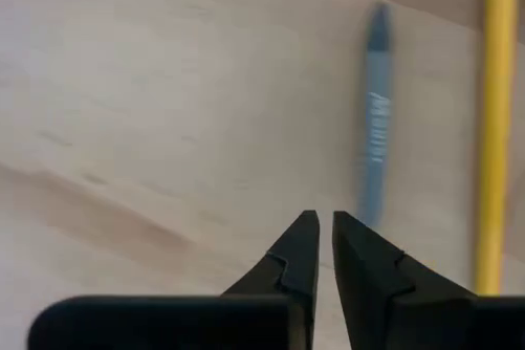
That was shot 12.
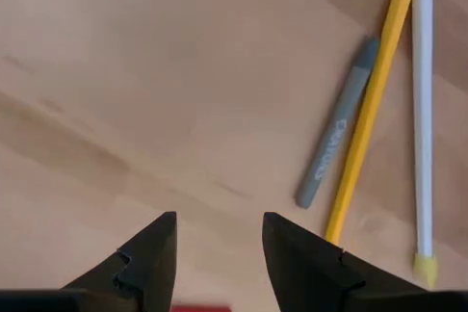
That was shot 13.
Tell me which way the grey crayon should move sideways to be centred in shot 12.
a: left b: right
a
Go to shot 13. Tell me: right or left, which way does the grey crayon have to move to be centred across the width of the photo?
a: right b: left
b
